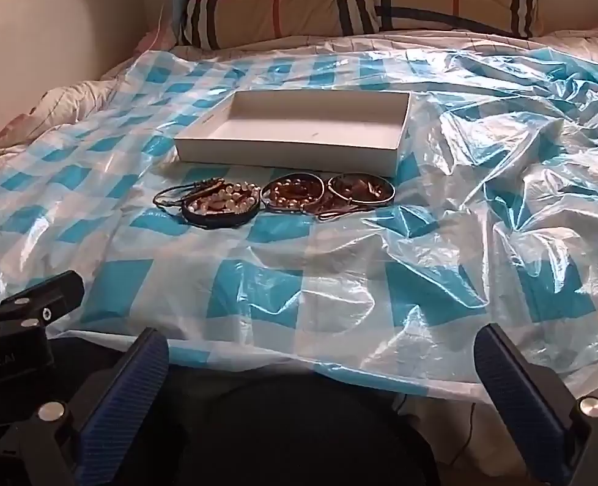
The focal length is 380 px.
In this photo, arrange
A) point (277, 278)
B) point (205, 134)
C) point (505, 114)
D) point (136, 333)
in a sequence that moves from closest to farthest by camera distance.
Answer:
point (136, 333), point (277, 278), point (505, 114), point (205, 134)

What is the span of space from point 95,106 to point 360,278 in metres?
0.876

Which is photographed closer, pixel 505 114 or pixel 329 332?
pixel 329 332

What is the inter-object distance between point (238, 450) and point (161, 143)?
501 mm

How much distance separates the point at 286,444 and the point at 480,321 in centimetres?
12.4

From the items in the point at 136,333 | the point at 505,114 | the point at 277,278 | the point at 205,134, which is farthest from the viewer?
the point at 205,134

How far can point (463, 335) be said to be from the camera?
0.190 metres

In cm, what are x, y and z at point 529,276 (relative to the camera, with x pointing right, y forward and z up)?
(16.2, 22.9, -2.5)

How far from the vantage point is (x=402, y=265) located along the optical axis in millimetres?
246

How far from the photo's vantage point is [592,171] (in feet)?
1.072

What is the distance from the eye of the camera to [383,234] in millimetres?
282

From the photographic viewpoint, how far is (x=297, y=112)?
0.567 metres

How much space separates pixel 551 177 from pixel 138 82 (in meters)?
0.947

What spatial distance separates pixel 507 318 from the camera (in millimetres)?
210

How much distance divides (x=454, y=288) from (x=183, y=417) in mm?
184

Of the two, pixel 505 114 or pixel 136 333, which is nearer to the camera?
pixel 136 333

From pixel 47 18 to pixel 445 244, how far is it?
1.212 meters

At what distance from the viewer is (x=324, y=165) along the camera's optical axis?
0.419 metres

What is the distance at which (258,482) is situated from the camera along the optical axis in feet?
0.449

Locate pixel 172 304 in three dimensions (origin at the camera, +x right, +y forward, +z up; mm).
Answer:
(-81, 230, -39)

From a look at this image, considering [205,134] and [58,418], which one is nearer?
[58,418]

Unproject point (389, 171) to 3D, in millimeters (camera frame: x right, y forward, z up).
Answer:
(97, 395, 77)

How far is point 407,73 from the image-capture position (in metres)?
0.702
